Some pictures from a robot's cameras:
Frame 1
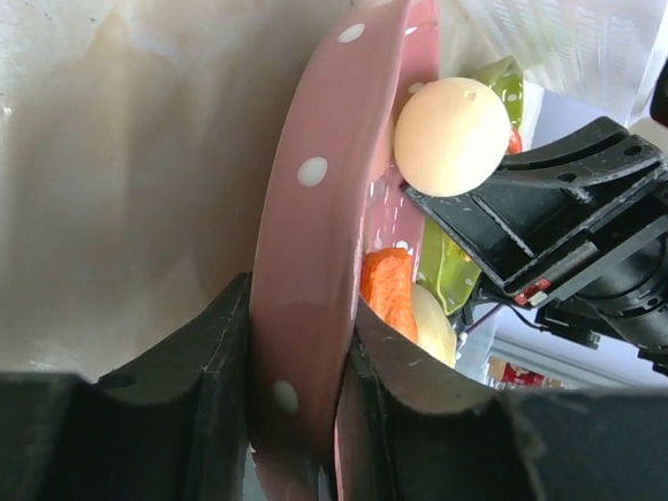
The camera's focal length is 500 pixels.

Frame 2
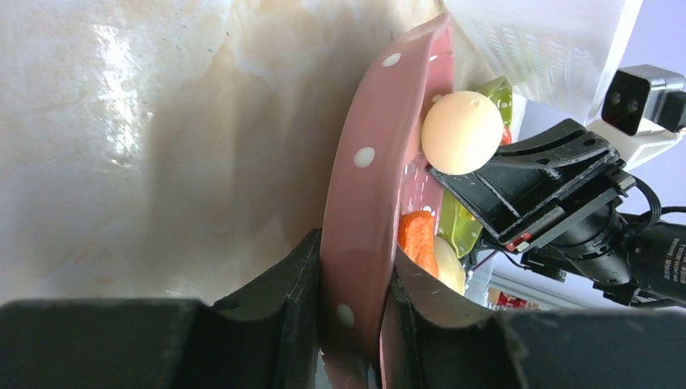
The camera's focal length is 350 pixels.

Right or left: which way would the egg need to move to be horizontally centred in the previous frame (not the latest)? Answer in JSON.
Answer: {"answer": "left"}
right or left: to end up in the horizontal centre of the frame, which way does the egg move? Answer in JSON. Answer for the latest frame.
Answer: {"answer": "left"}
